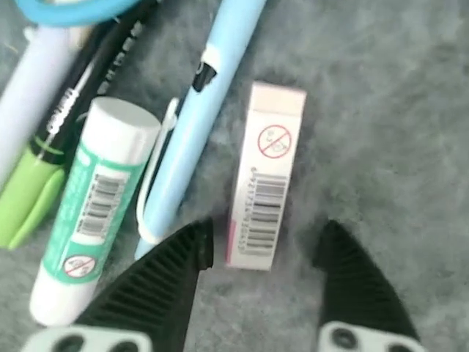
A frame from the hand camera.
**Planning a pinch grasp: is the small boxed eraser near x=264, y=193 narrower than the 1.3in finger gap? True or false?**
True.

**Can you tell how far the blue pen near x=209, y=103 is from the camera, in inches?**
About 3.8in.

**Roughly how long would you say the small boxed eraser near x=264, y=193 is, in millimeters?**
My estimate is 64mm.

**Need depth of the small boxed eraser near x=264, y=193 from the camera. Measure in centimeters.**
10.8cm or so.

